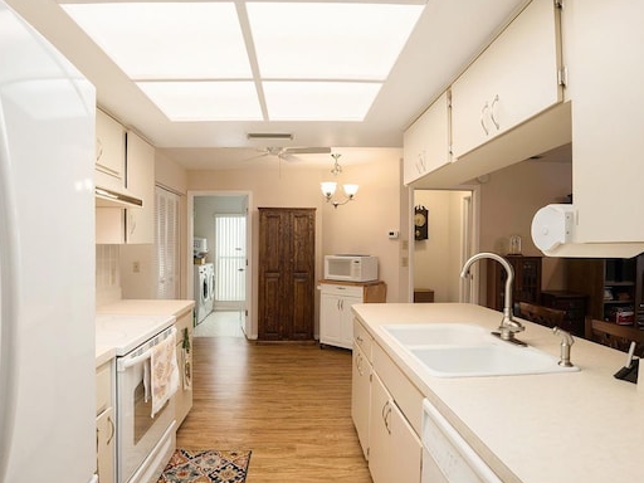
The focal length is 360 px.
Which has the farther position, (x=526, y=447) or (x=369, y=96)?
(x=369, y=96)

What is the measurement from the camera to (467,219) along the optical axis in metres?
4.80

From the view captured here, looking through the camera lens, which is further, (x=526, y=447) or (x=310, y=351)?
(x=310, y=351)

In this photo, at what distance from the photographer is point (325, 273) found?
4702 mm

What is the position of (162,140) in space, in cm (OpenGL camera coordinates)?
(-123, 78, -273)

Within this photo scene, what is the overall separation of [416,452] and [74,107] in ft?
4.74

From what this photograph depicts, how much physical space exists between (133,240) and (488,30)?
2356mm

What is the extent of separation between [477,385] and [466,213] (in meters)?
4.24

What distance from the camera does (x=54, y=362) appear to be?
2.58 feet

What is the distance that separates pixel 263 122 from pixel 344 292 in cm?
262

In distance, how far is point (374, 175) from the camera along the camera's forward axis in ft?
15.6

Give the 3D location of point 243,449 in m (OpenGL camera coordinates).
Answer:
(-0.51, -1.35, -2.28)

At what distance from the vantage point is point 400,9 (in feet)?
4.49

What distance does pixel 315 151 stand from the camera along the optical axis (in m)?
3.43

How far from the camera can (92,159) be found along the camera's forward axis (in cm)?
101

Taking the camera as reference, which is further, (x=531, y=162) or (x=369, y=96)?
(x=531, y=162)

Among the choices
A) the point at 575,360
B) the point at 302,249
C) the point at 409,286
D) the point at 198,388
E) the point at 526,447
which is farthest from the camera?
the point at 302,249

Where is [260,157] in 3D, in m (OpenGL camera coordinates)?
(-0.71, 0.96, -4.15)

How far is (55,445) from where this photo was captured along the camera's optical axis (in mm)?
788

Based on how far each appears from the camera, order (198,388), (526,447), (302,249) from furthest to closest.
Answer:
1. (302,249)
2. (198,388)
3. (526,447)

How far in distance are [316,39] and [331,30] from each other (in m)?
0.08

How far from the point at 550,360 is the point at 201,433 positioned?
2.19 m

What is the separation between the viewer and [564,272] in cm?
436
